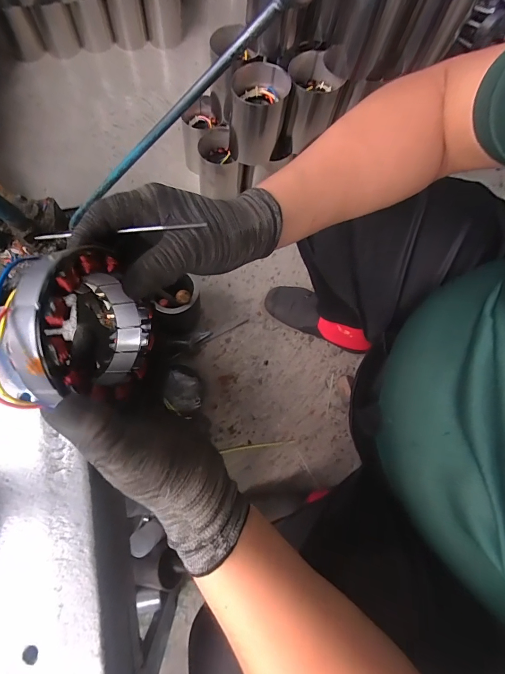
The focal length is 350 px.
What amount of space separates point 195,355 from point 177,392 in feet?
0.373

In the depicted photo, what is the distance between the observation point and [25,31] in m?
0.986

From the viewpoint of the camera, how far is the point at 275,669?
0.788 ft

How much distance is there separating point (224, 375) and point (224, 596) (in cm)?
60.4

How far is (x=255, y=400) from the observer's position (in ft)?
2.719

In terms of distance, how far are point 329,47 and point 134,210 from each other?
0.754 meters

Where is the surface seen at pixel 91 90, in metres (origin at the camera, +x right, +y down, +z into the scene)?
(-0.587, -0.885, 1.136)

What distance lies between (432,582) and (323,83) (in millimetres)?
890

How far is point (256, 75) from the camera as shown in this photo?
29.04 inches

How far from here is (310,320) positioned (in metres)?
0.837

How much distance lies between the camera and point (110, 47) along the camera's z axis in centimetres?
110.6

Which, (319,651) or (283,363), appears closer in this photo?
(319,651)

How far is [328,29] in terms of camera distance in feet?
2.592

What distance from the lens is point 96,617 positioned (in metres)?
0.317

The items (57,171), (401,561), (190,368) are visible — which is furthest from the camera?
(57,171)

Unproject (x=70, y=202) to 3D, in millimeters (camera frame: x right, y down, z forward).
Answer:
(-578, -421, 998)

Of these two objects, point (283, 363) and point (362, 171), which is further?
point (283, 363)

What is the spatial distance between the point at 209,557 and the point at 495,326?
281mm

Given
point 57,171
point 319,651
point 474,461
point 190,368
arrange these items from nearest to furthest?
point 319,651 < point 474,461 < point 190,368 < point 57,171

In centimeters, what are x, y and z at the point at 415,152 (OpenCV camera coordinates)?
(14.3, -17.3, 34.3)

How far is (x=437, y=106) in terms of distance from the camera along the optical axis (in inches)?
13.27

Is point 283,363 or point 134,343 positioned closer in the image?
point 134,343

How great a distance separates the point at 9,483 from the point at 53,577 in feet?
0.322
